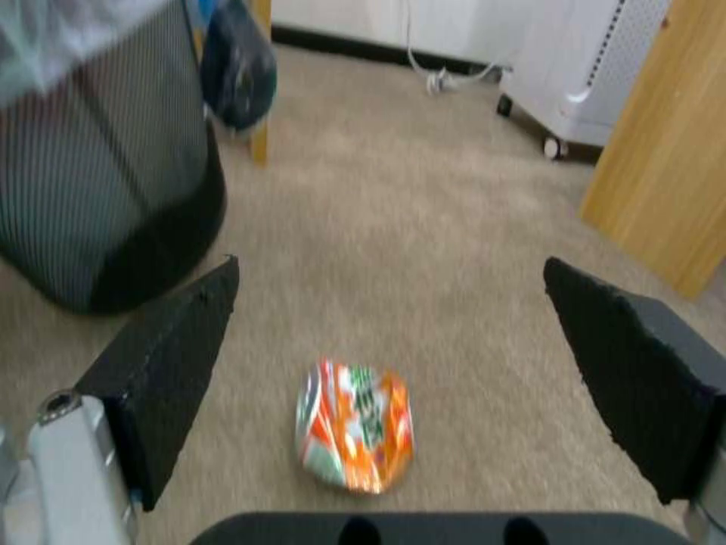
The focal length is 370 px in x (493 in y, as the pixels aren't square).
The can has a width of 103 mm.
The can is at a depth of 320 mm.
